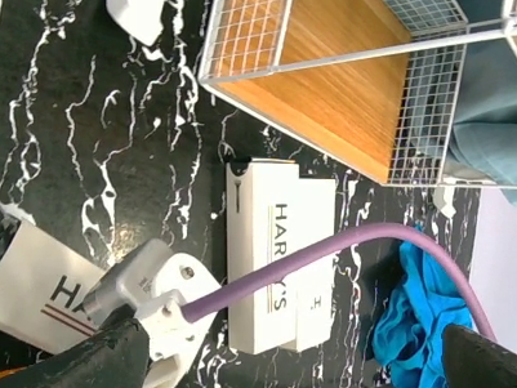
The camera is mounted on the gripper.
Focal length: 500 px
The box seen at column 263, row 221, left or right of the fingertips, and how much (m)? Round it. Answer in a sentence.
To be in line with the box seen at column 263, row 221, the fingertips should slide 0.03 m left.
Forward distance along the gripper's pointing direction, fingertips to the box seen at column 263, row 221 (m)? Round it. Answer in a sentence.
The box seen at column 263, row 221 lies ahead of the gripper tips, along the gripper axis, by 0.22 m.
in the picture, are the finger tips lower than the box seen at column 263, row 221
Yes.
